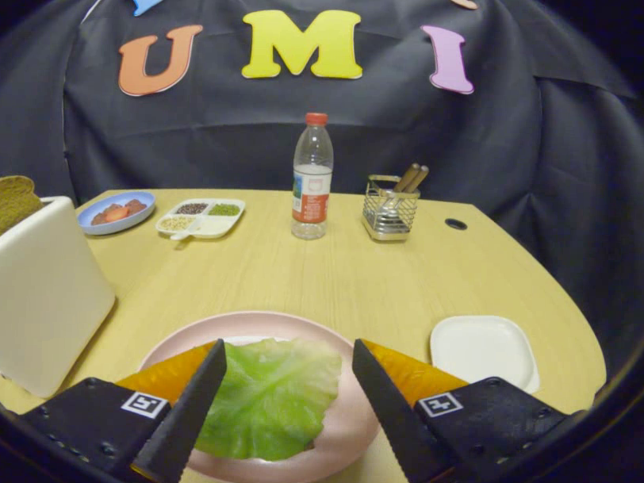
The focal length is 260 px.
Give the depth of point (x=249, y=78) relative to the camera. Roughly is fine.
Answer:
0.58 meters
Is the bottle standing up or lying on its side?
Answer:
The bottle is standing upright.
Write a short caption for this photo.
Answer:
Robot gripper over a table set with food
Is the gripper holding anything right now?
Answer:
No, its jaws are apart with nothing gripped between them.
How much farther than point (x=326, y=371) is point (x=124, y=258) from the camera? Roughly is fine.
Answer:
0.15 meters
